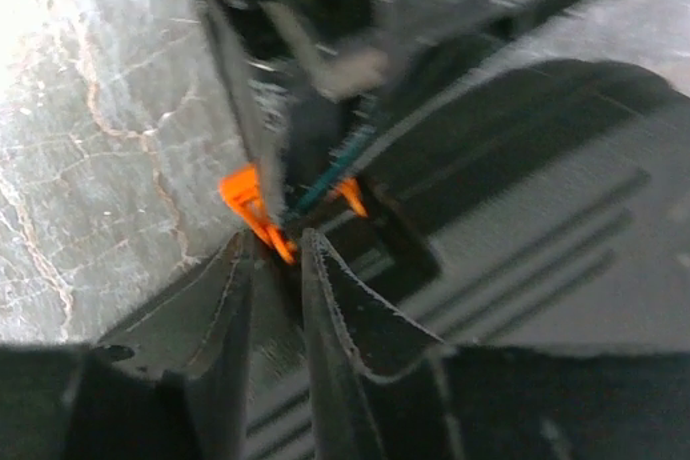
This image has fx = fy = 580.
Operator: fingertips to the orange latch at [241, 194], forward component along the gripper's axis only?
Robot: 1.4 in
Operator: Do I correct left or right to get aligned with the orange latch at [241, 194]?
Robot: left
